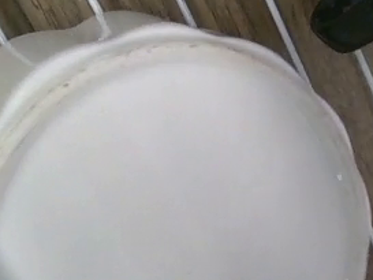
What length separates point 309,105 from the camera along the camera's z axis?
0.479 ft

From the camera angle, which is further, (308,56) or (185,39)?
(308,56)

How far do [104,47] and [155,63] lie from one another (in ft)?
0.039

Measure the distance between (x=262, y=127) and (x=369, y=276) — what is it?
0.134m

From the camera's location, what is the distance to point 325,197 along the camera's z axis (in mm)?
148

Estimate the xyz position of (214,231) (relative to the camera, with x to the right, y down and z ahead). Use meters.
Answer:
(0.007, 0.024, 0.137)

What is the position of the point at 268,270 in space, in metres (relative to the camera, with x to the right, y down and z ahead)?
(0.022, 0.036, 0.142)

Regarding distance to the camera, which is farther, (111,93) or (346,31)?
(346,31)

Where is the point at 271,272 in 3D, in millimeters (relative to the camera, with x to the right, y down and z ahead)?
(23, 36, 142)

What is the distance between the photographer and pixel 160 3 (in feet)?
0.660

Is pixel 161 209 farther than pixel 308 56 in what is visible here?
No

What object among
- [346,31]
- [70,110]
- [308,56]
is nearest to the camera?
[70,110]

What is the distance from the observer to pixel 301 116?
145 millimetres

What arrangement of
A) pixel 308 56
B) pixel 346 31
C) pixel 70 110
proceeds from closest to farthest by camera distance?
pixel 70 110
pixel 346 31
pixel 308 56

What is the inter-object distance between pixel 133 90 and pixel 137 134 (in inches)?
0.40

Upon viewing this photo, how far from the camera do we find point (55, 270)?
0.124 metres

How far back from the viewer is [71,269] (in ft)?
0.411

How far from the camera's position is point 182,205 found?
13.4cm

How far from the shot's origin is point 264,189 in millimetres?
142

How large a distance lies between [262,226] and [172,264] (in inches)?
1.05

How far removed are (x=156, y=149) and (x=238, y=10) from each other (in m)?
0.100

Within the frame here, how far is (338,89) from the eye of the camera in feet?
0.751

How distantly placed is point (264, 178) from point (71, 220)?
0.051 metres
